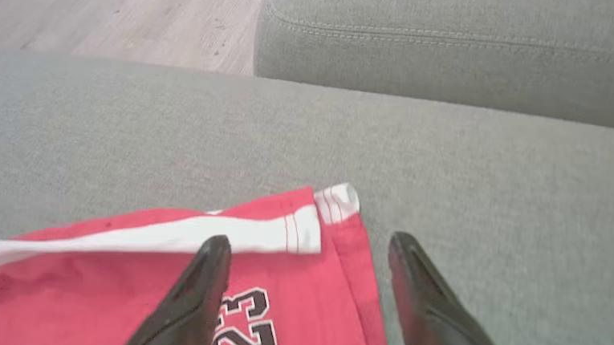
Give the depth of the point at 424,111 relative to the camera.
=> I'd say 0.276 meters.
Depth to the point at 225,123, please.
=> 0.288 meters.
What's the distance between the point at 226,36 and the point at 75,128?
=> About 0.706 meters, straight-line.
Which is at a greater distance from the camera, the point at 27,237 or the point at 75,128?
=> The farther one is the point at 75,128.
